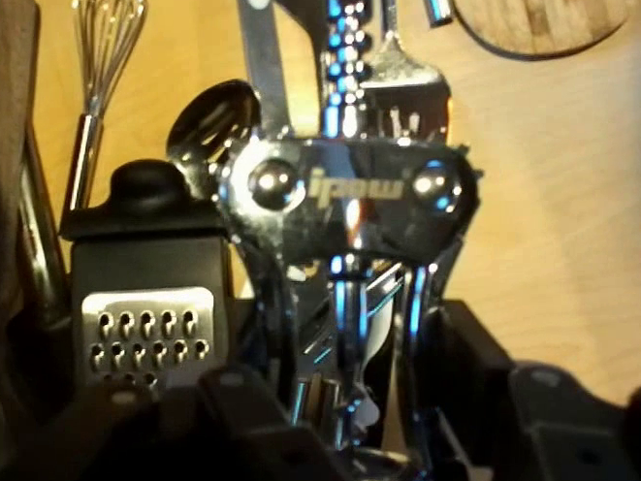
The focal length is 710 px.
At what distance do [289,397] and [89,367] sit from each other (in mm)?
238

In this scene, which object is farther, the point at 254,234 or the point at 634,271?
the point at 634,271

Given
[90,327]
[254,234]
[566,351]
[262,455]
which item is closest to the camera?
[262,455]

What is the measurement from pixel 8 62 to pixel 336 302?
1.071 feet

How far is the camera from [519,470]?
0.366 feet

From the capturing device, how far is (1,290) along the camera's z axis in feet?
1.28

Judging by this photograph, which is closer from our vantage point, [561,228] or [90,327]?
[90,327]

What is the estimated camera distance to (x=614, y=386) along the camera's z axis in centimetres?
40.8

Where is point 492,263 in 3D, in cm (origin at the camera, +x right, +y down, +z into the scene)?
(9.3, 1.3, 41.2)

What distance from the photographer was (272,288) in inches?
6.07

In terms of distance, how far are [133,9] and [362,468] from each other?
34.3 centimetres

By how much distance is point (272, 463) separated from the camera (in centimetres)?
9.4

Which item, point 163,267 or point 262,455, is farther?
point 163,267

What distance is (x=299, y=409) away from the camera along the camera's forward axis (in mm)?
155

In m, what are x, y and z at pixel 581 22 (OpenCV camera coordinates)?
(0.135, -0.115, 0.410)

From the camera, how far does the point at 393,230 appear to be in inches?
6.13

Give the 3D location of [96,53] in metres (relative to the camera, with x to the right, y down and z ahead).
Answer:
(-0.133, -0.112, 0.415)

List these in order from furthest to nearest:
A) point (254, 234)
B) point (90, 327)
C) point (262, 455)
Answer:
point (90, 327)
point (254, 234)
point (262, 455)

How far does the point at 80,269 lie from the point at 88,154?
78 millimetres

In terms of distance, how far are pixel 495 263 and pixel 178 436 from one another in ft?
1.05

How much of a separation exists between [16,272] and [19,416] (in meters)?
0.08

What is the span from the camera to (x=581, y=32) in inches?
16.14

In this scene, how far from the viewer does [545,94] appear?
1.356 feet
